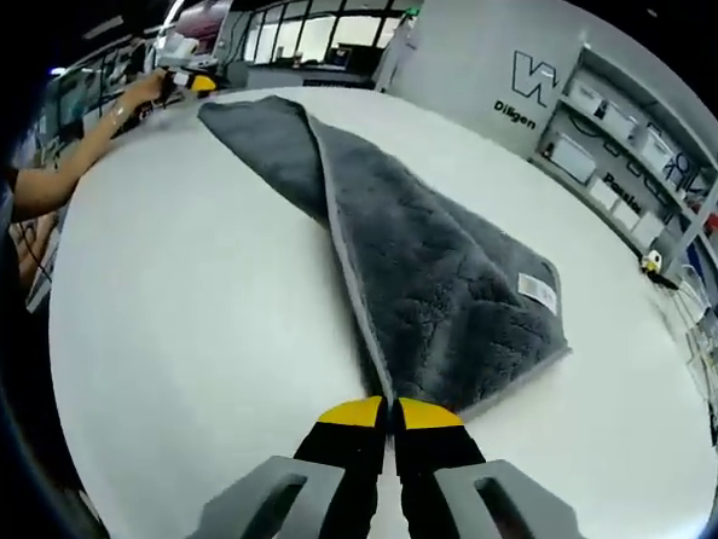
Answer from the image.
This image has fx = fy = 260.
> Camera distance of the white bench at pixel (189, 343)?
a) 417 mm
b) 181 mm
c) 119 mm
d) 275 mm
c) 119 mm
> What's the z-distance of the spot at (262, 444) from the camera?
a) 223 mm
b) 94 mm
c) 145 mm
b) 94 mm
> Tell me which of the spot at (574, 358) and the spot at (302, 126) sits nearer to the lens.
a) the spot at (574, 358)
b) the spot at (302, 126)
a) the spot at (574, 358)
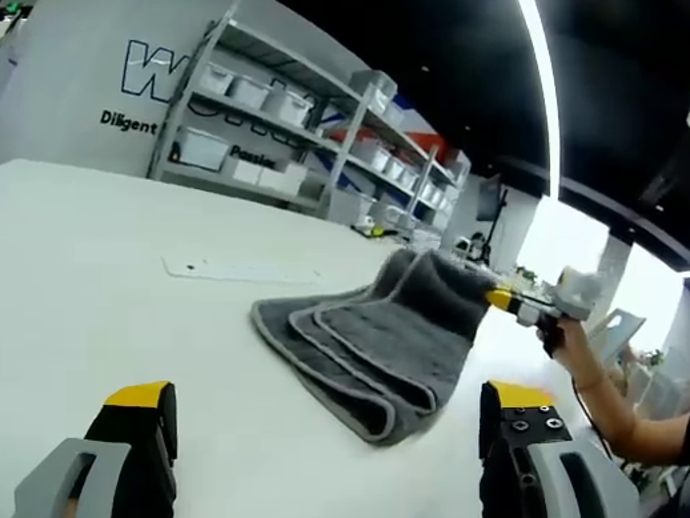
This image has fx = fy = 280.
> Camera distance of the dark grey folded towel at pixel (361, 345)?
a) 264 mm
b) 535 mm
a) 264 mm
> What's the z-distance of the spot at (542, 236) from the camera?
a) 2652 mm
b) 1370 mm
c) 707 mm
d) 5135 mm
d) 5135 mm
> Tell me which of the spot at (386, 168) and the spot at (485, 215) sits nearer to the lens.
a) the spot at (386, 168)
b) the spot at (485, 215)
b) the spot at (485, 215)
